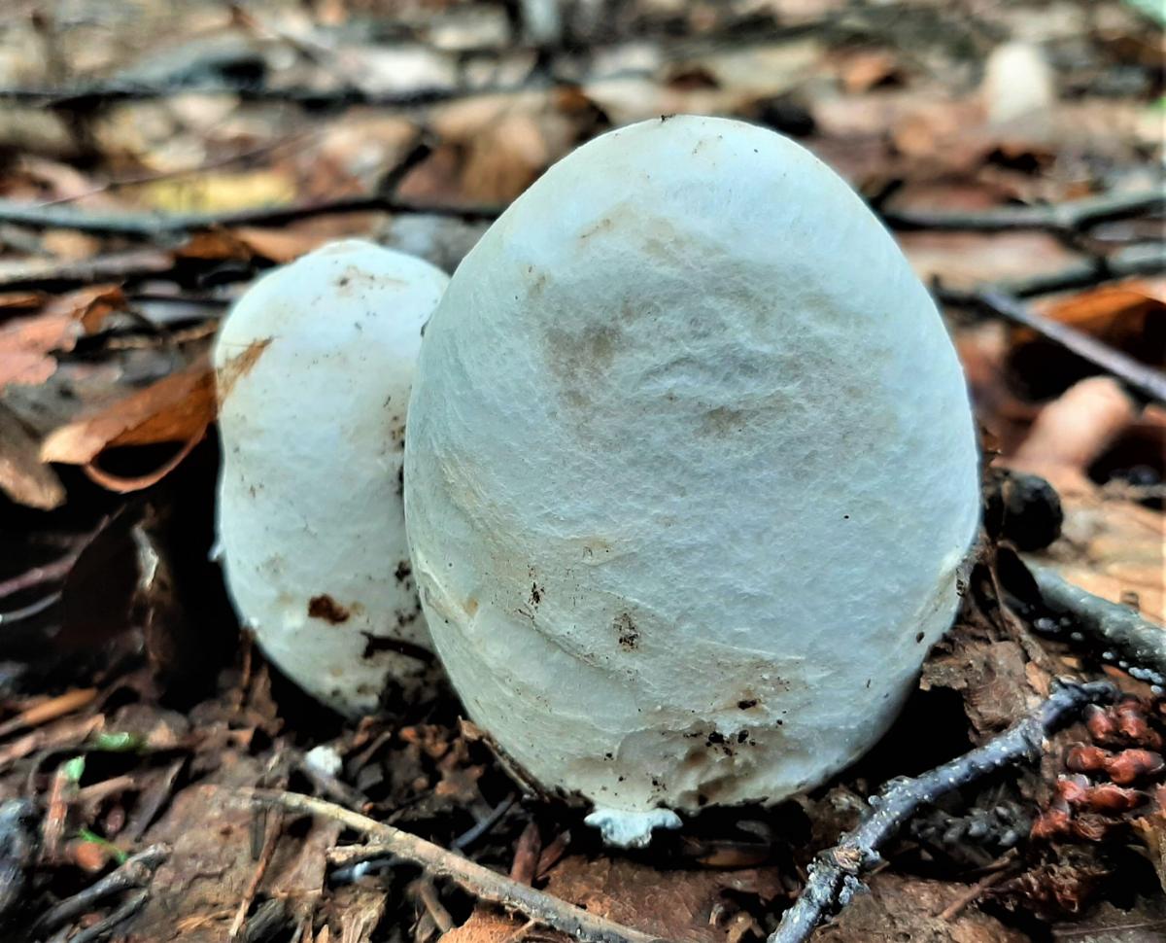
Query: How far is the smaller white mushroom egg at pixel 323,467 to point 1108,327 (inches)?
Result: 3.8in.
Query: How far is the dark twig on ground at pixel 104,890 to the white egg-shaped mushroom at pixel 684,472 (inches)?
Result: 2.2in.
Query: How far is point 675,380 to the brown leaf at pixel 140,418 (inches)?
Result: 2.4in.
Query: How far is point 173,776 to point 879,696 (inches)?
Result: 2.3in.
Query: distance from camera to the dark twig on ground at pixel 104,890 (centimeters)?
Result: 10.8cm.
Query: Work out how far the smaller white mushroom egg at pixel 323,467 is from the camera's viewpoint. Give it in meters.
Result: 0.113m.
